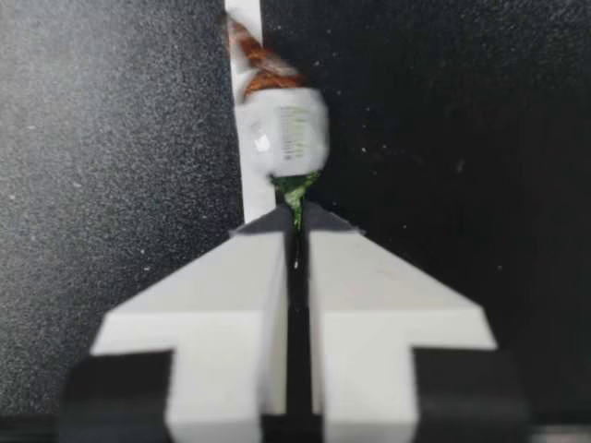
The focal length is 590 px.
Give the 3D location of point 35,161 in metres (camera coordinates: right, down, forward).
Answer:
(-0.069, -0.018, 0.157)

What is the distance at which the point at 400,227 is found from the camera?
15.8 centimetres

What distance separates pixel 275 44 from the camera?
150 mm

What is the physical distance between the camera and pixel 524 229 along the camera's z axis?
158mm

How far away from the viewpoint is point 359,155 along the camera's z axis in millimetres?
155

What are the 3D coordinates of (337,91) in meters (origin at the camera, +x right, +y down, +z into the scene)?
(0.012, -0.036, 0.152)

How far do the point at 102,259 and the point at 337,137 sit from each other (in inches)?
2.84

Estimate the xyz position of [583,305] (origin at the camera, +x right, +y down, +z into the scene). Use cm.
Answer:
(8.0, 2.1, 16.1)

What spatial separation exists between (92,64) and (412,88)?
3.27 inches

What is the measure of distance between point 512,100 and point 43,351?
0.15 m

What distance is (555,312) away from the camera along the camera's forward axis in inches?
6.37

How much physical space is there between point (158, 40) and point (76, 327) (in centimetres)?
8.2

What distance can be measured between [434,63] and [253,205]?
0.195ft

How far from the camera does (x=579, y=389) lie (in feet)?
0.54

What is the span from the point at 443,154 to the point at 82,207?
9.7cm

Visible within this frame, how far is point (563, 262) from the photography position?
15.9 cm

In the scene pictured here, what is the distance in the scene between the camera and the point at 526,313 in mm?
162

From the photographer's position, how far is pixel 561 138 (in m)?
0.15
